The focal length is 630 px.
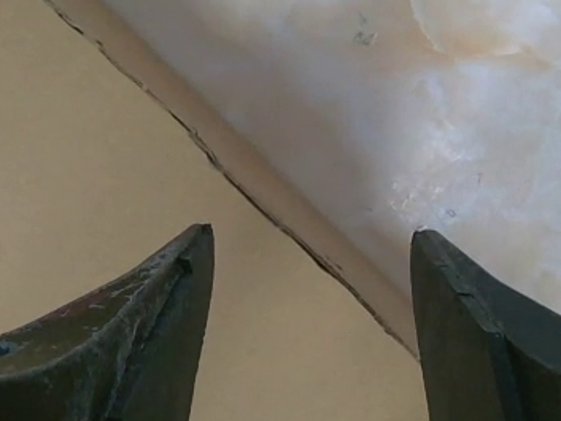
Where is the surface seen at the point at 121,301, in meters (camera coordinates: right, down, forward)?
(-0.024, 0.013, 0.097)

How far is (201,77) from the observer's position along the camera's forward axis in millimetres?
197

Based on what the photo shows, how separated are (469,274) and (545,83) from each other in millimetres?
109

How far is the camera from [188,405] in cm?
12.6

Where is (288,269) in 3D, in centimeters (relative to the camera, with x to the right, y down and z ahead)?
(0.3, 2.0, 22.1)

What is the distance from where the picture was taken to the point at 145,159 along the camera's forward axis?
0.686 ft

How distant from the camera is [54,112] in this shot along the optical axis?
0.673ft

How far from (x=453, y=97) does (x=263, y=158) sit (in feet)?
0.213

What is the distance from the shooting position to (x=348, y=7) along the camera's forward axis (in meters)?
0.186

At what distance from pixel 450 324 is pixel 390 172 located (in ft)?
0.350

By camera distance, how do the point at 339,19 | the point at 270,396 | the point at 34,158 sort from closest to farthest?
the point at 339,19
the point at 34,158
the point at 270,396

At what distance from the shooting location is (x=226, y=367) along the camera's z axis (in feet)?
0.778

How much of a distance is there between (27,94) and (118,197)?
4.4 centimetres

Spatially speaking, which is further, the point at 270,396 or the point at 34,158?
the point at 270,396

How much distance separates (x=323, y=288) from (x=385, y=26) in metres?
0.093

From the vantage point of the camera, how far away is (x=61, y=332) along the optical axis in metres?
0.084

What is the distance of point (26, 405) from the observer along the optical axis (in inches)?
2.23

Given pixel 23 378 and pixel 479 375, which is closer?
pixel 23 378

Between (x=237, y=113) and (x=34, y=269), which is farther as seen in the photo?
(x=34, y=269)

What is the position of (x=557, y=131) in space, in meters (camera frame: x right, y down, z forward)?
(0.090, -0.026, 0.196)

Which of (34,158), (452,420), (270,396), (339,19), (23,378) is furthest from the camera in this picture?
(270,396)

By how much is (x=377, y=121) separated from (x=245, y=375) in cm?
10.7

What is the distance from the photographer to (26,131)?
0.208m
